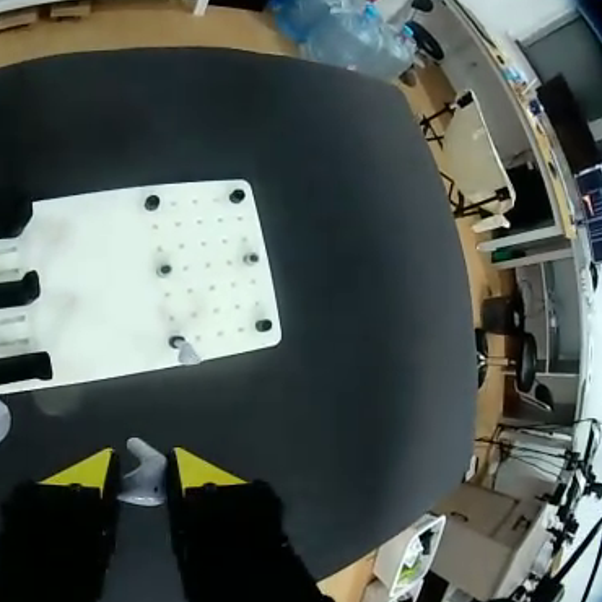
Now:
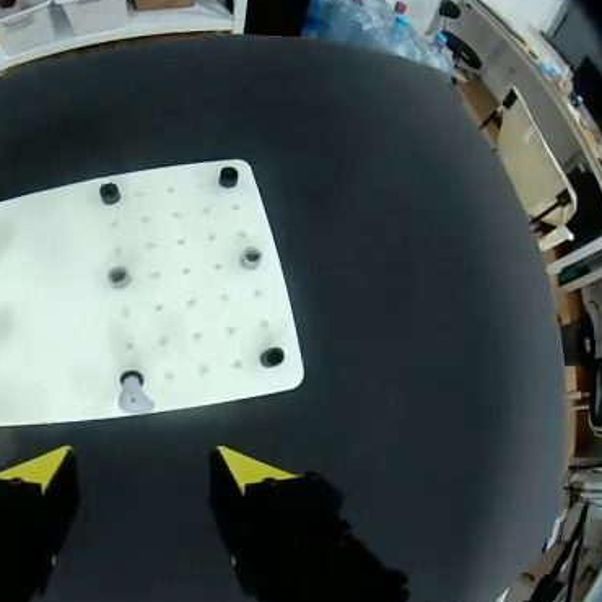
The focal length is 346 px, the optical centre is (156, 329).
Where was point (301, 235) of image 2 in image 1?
[282, 239]
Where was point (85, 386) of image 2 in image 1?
[143, 347]
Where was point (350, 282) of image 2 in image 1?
[312, 274]
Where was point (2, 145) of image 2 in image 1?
[40, 142]
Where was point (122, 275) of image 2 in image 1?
[167, 268]
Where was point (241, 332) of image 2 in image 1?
[243, 308]
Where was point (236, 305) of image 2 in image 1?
[240, 289]
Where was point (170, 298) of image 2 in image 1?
[197, 284]
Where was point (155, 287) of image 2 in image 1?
[186, 276]
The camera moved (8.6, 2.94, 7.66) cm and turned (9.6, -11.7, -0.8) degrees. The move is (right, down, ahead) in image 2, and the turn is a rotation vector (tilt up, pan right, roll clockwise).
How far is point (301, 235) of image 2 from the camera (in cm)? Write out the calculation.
Match in image 1: (282, 239)
Lens distortion: too large to triangulate
Depth by eye ≈ 21.2 cm
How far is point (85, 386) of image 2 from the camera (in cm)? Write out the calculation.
Match in image 1: (143, 347)
Lens distortion: small
With the camera's turn undone = (143, 347) rotated by (-9.6, 11.7, 0.8) degrees = (214, 407)
Disparity in x = 214 − 85 = 129 px
Pixels from centre = 214 − 156 = 58 px
Depth = (focal length × move right − pixels from centre × move ahead) ÷ disparity = (346 × 8.6 − 58 × 7.66) ÷ 129 = (2975.6 − 444.28) ÷ 129 = 2531.32 ÷ 129 = 19.6 cm
